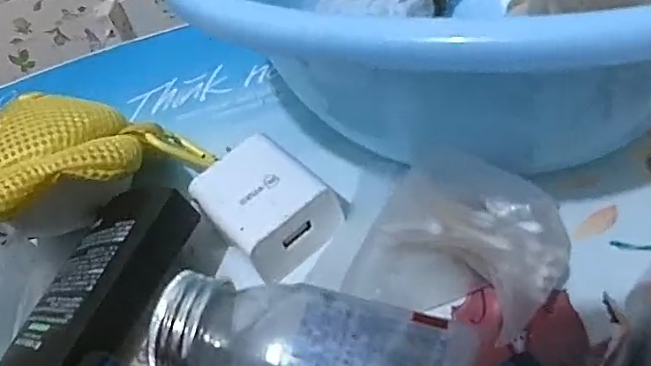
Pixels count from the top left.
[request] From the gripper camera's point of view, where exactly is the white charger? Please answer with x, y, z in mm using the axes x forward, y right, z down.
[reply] 188, -17, -4
